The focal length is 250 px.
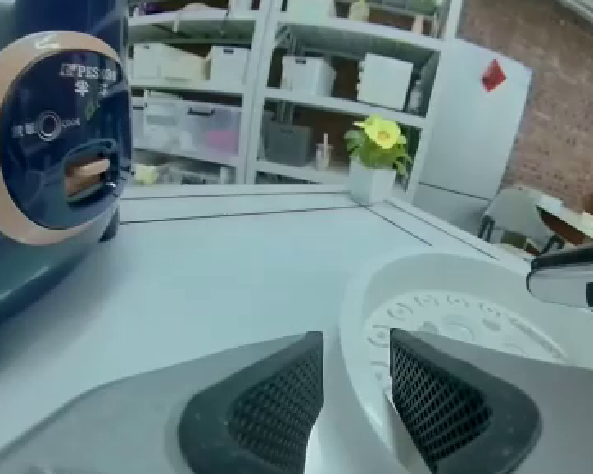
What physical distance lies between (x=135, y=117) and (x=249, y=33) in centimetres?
91.4

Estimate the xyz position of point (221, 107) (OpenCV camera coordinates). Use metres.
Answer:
(-0.432, -0.695, 1.264)

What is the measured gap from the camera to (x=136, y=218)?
277 millimetres

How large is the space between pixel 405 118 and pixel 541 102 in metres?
1.51

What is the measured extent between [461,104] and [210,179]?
154.1 centimetres

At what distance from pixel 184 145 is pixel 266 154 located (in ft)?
1.68

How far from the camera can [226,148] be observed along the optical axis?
1.41 meters

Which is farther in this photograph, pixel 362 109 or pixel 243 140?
pixel 243 140

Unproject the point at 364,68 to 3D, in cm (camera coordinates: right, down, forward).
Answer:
(31.9, -87.0, 106.8)

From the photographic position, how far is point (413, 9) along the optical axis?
1166 millimetres

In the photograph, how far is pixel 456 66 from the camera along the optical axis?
950mm

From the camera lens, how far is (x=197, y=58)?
4.129 ft

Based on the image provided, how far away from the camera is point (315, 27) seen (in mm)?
1062

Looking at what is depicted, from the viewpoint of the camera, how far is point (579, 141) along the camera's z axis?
4.040 feet

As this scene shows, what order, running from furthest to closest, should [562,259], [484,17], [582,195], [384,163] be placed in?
[582,195], [484,17], [384,163], [562,259]

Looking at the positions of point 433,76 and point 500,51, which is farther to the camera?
point 500,51

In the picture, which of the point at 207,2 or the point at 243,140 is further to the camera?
the point at 207,2

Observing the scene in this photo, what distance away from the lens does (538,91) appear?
47.41 inches

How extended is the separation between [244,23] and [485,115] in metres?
1.50

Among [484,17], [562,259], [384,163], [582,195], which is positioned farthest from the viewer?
[582,195]

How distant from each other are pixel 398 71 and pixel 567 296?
4.324 ft

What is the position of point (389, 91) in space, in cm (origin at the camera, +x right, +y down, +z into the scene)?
(45.6, -75.8, 108.6)

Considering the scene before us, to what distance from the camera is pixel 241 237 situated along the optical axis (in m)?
0.27
